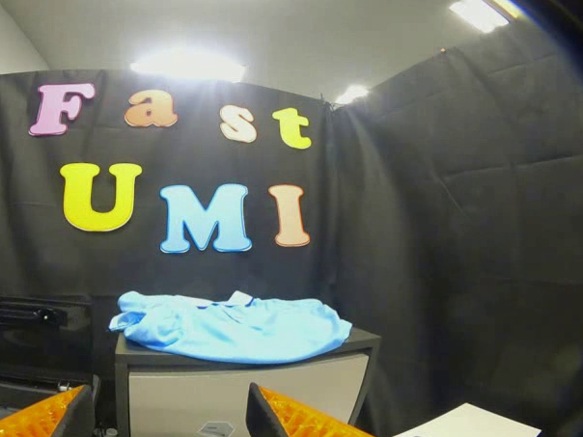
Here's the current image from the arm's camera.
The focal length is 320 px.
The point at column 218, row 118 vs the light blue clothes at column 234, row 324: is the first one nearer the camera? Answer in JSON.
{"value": false}
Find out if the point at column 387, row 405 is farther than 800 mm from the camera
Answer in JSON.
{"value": true}
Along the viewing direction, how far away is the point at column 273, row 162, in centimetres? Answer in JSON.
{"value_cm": 139.8}
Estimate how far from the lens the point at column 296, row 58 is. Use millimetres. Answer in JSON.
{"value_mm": 2661}
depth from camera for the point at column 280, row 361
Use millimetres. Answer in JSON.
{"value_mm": 358}
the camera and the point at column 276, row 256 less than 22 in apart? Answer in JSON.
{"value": false}
